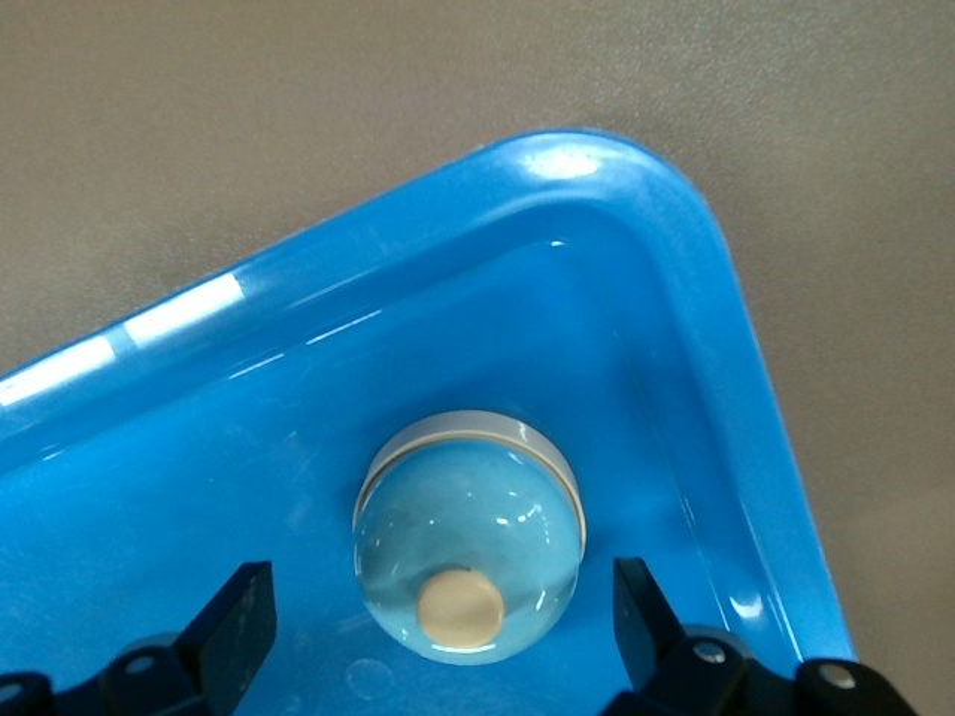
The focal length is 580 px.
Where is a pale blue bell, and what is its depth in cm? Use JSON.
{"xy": [466, 539], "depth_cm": 13.1}
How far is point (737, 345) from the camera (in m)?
0.12
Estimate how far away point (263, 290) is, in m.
0.12
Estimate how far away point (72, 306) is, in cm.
15.9
